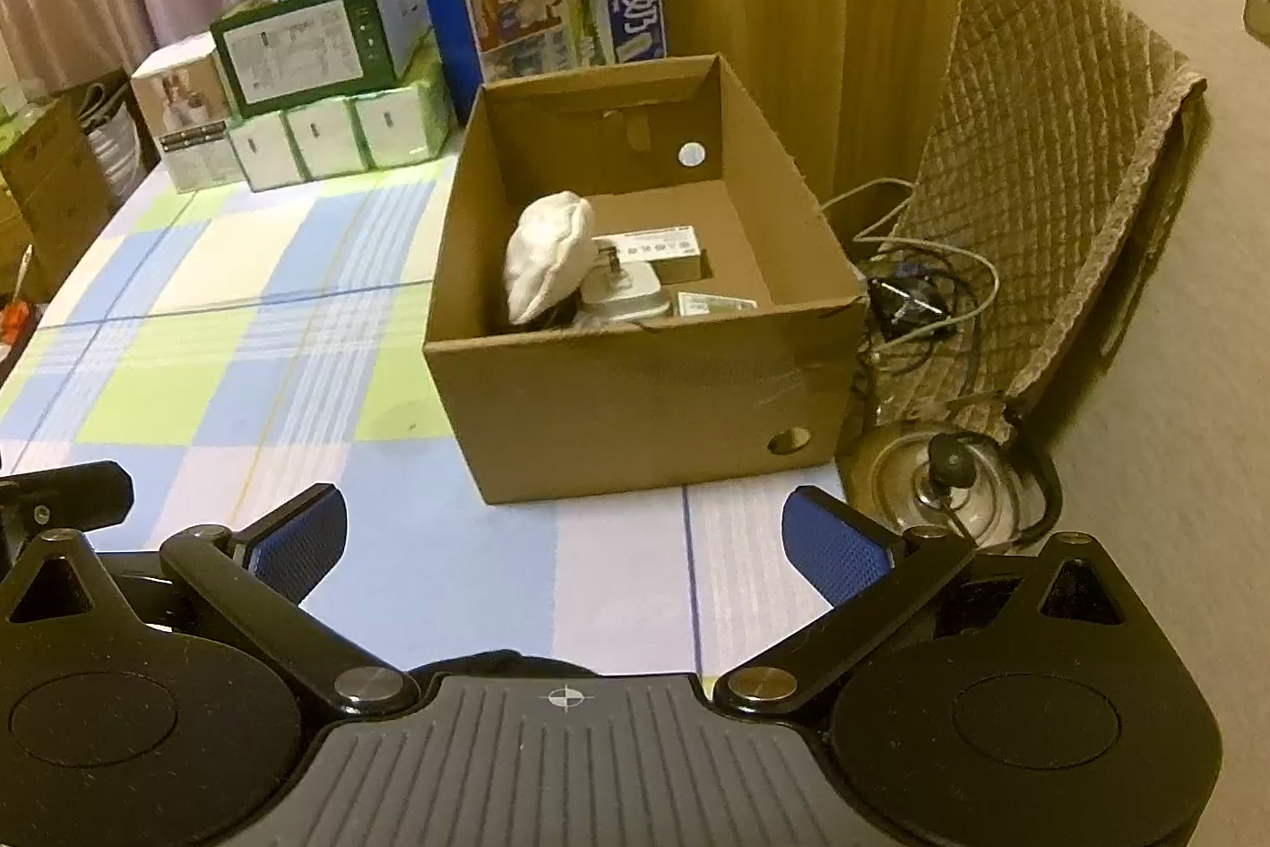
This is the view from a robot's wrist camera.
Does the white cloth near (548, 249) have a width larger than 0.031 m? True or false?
True
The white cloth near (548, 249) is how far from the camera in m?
0.421
